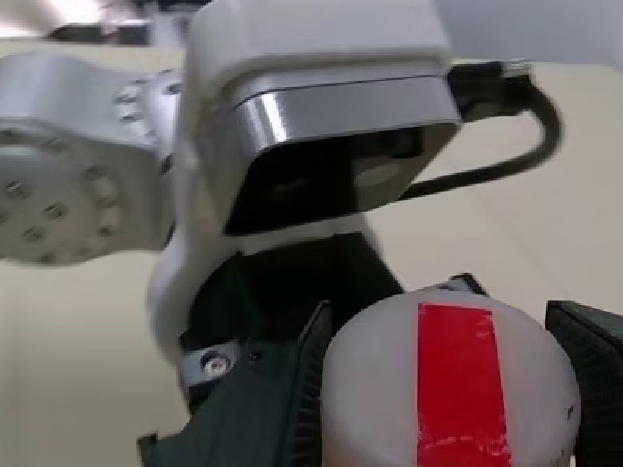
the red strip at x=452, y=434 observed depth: 7.6 cm
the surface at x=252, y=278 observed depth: 14.3 cm
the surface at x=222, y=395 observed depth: 7.4 cm
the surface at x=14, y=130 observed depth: 18.6 cm
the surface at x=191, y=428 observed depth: 6.9 cm
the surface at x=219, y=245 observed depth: 14.6 cm
